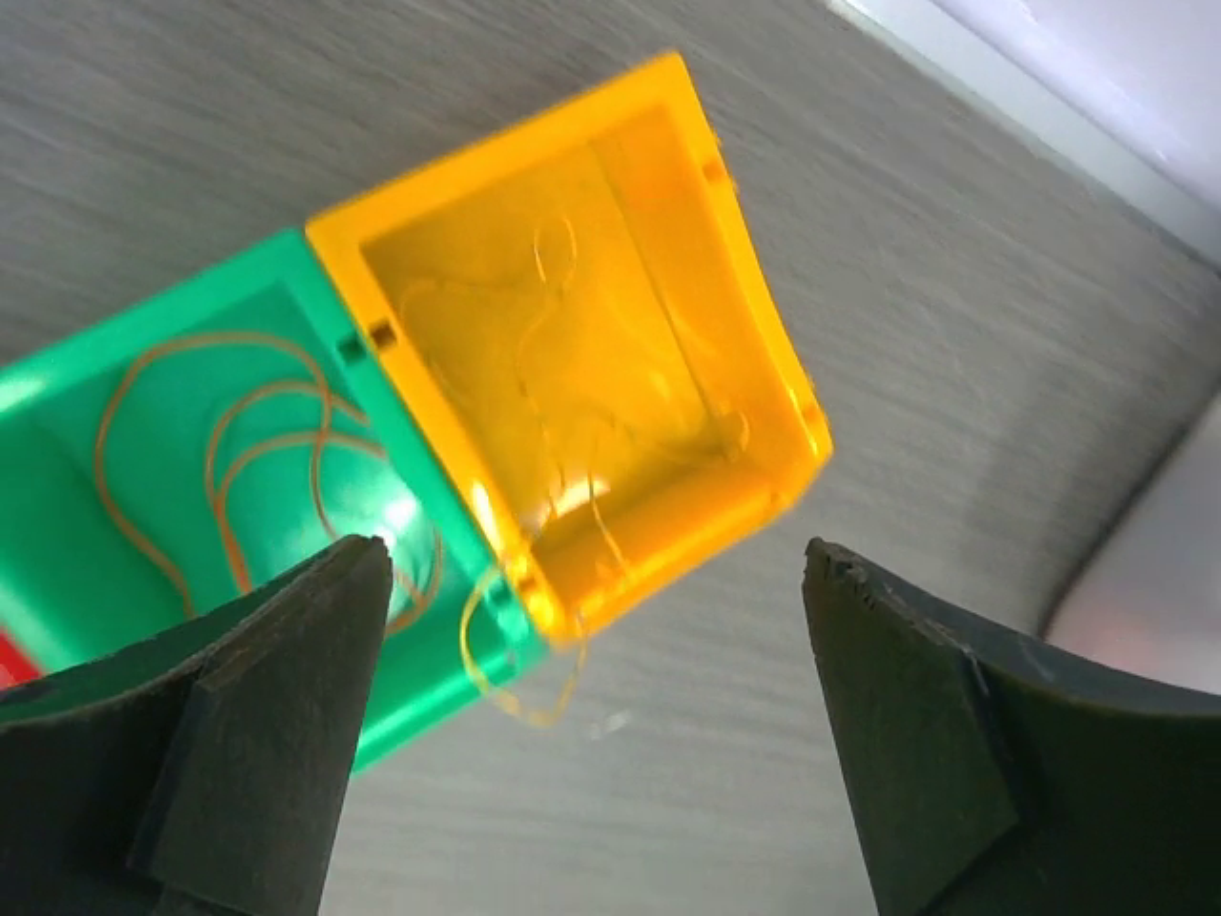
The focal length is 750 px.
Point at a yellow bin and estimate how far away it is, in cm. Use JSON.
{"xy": [670, 249], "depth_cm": 27.5}
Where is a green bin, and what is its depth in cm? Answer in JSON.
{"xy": [430, 687], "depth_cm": 27.9}
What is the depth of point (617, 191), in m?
0.291
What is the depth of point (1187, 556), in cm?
37.2
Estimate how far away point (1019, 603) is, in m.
0.421
